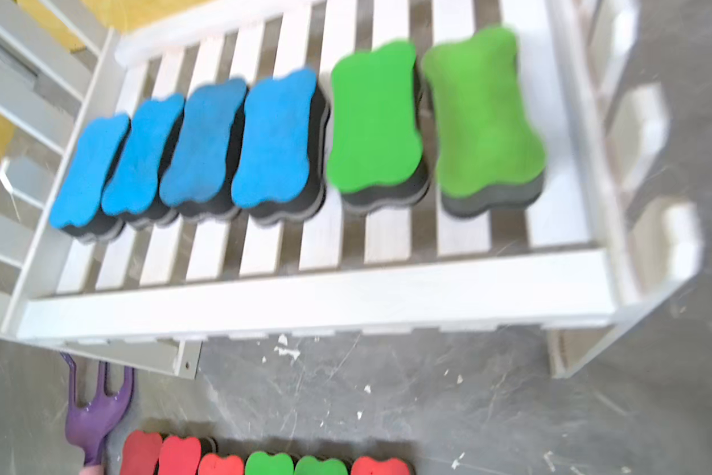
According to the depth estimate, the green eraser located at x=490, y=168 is 0.136 m from the camera.
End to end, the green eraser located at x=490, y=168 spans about 0.070 m.
